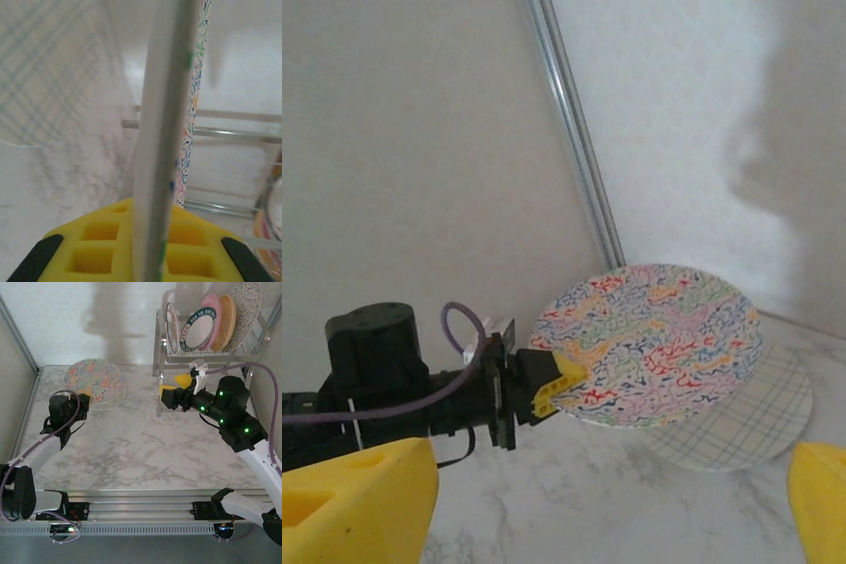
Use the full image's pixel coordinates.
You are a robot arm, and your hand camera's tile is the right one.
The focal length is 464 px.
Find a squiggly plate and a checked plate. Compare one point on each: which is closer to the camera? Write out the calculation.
Squiggly plate: pixel (645, 342), depth ≈ 50.2 cm
Checked plate: pixel (744, 429), depth ≈ 58.6 cm
Comparison: 50.2 < 58.6
Answer: squiggly plate
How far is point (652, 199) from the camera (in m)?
0.838
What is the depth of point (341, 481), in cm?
7.2
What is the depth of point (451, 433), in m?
0.412
